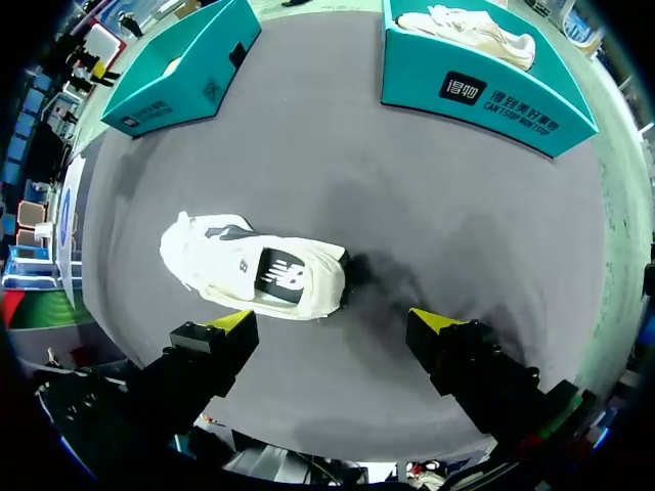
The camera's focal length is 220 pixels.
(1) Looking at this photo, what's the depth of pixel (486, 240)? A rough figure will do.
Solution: around 10 inches
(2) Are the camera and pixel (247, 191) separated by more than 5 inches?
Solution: yes
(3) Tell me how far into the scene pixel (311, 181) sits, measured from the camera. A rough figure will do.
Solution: around 11 inches
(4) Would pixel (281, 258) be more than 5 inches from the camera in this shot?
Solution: yes
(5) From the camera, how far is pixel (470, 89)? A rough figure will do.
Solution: around 7 inches
